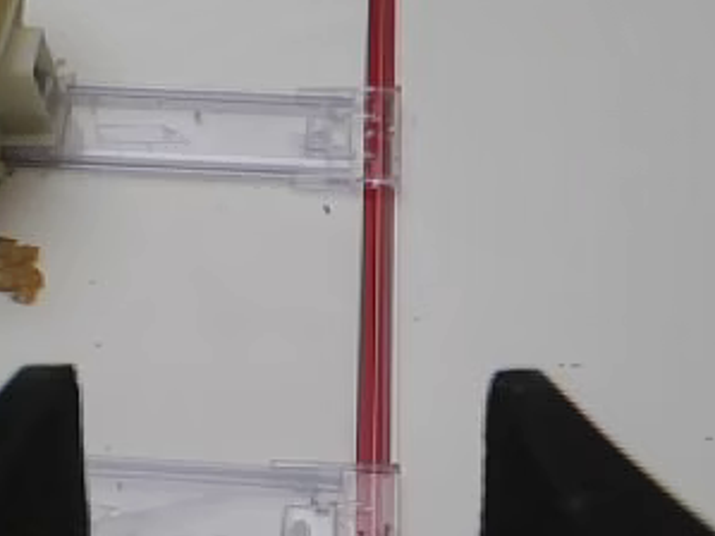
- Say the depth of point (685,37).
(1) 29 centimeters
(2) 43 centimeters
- 2
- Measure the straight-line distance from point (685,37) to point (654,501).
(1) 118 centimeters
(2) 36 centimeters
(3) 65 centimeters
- 2
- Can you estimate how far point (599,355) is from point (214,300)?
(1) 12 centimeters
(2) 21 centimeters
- 1
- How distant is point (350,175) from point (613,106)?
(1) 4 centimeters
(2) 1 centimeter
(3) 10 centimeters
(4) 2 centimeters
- 3
